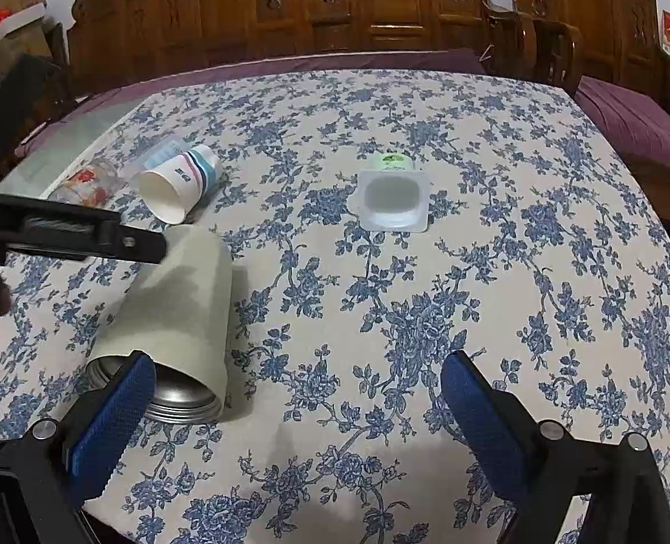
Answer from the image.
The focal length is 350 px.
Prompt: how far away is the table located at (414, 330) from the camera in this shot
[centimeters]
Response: 25.9cm

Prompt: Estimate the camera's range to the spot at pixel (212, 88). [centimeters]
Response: 69.3cm

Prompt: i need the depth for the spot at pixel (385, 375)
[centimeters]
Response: 23.8cm

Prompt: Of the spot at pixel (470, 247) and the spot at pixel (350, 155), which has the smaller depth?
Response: The spot at pixel (470, 247)

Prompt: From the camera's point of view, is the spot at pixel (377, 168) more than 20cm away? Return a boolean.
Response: True

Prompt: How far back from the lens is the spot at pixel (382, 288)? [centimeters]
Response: 28.7cm

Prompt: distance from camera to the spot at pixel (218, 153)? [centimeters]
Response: 46.0cm

